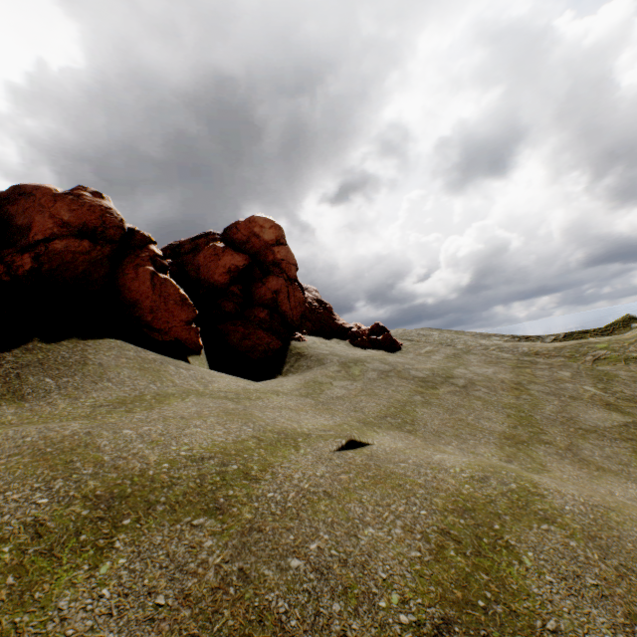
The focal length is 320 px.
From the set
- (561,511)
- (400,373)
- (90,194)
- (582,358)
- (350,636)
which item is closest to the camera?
(350,636)

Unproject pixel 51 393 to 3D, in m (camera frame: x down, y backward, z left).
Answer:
(1.50, -6.35, 5.33)

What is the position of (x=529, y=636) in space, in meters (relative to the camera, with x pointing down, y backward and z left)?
(2.92, -2.93, -1.94)

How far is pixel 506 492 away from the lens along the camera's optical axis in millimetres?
5004

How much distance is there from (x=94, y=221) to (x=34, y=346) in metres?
4.82

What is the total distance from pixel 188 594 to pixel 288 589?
88 centimetres

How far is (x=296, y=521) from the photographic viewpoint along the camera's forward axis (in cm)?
369

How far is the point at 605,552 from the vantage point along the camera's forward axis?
3.97 metres

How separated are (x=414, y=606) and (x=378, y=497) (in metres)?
1.42

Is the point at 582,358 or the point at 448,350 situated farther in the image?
the point at 582,358

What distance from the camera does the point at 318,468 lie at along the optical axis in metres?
4.87

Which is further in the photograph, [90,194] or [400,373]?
[400,373]

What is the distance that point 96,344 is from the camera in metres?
8.36

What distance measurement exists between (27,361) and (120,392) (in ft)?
6.70

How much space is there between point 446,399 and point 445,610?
31.8 feet

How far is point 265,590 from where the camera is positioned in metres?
2.89

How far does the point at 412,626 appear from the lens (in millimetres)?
2816

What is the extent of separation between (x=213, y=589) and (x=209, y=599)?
8 cm

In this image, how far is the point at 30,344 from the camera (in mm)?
7375

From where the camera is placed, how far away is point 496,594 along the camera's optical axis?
326cm

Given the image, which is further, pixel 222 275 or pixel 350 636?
pixel 222 275

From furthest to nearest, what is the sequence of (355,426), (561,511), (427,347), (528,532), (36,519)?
(427,347)
(355,426)
(561,511)
(528,532)
(36,519)

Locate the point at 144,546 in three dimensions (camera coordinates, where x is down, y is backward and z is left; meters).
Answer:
(2.28, -3.18, 1.73)
